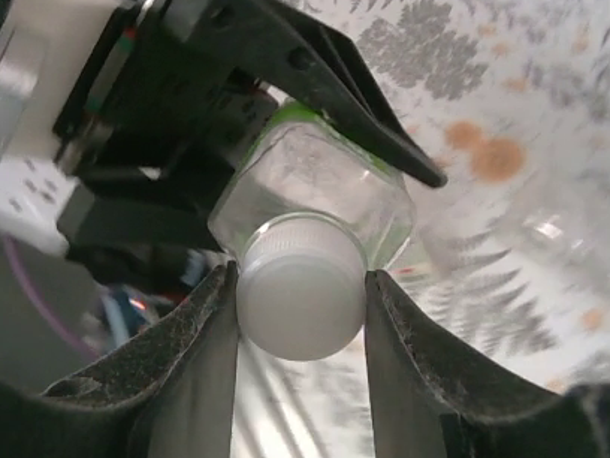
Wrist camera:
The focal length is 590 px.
How much more must the gripper move forward for its fingers to be level with the blurred colourless bottle?
Answer: 170mm
What distance is the white cap from the camera at?
Answer: 138mm
Gripper needs to go left or right to reach the blurred colourless bottle?
Answer: Right
